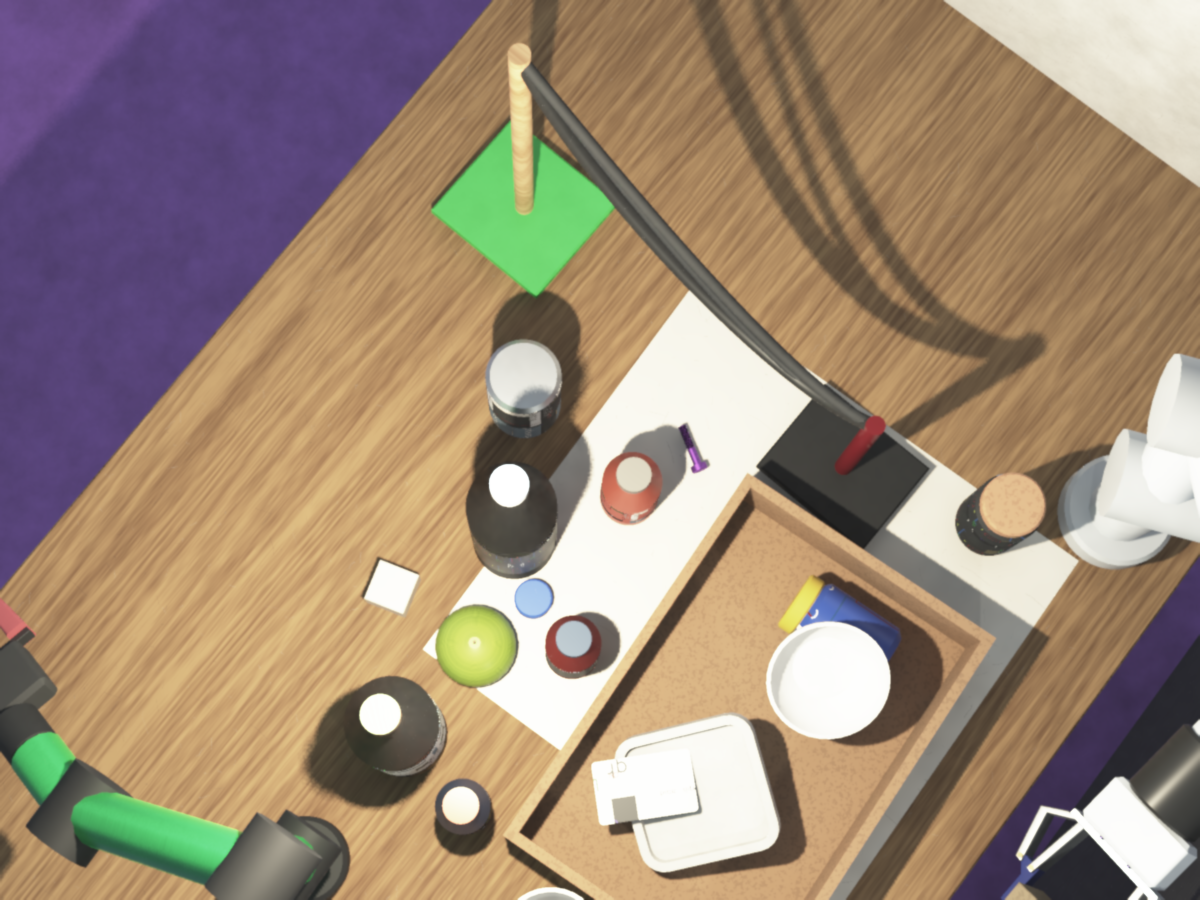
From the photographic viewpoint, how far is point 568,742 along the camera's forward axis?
187.2cm

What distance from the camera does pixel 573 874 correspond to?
185.2cm

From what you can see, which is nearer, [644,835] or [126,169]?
[644,835]

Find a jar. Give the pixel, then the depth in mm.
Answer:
[1000,514], 1870 mm

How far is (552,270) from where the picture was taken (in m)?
2.01

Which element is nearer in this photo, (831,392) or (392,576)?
(831,392)

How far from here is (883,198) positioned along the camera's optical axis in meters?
2.04

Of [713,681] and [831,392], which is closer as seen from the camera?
[831,392]

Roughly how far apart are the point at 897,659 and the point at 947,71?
56.2cm

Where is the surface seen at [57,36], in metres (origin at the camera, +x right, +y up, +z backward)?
(-0.755, 0.576, -3.032)

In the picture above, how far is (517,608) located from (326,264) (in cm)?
36.9

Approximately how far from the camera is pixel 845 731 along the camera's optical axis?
1.89 metres

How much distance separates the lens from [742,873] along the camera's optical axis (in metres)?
1.93

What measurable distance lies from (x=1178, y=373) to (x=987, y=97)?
1.532 feet

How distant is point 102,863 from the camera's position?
1.92 meters

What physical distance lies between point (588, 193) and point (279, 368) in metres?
0.33

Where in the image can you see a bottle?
(463,806)

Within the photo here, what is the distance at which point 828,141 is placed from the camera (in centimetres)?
205.3

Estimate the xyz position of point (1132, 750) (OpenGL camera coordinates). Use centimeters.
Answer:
(68.4, -38.6, -279.6)
